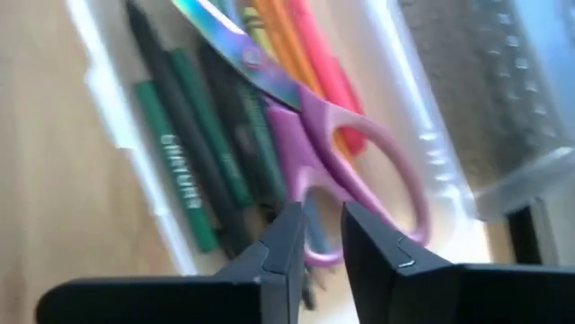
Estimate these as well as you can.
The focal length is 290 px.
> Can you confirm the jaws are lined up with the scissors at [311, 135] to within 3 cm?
yes
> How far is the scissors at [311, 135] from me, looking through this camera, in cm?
approximately 14.1 cm
